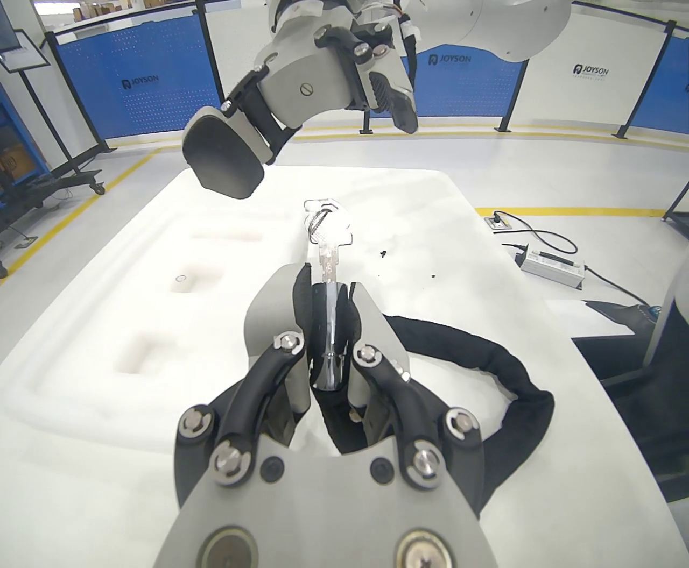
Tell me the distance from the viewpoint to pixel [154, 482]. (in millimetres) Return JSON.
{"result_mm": 172}

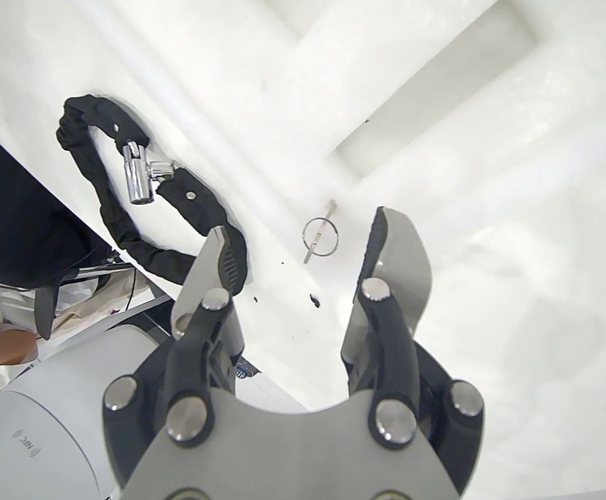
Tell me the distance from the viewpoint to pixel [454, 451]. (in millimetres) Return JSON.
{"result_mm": 66}

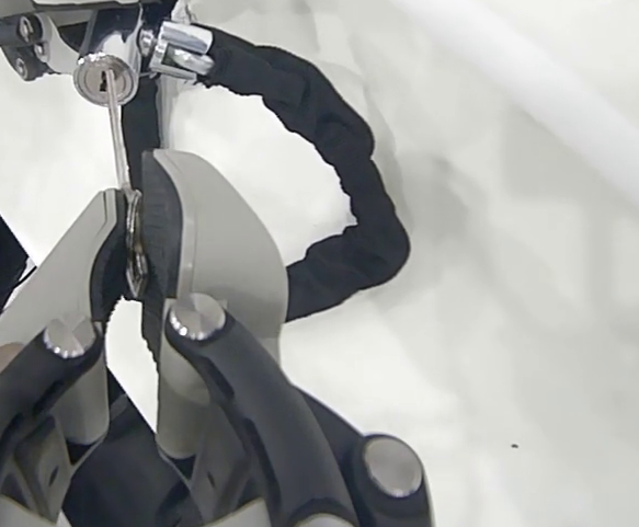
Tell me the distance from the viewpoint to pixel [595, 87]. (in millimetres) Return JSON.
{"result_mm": 168}

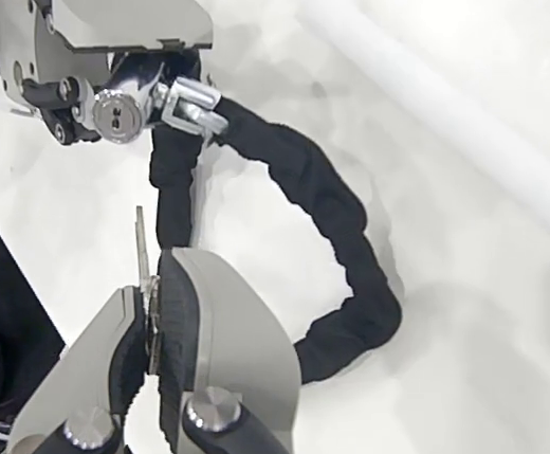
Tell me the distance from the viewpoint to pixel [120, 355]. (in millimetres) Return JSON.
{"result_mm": 98}

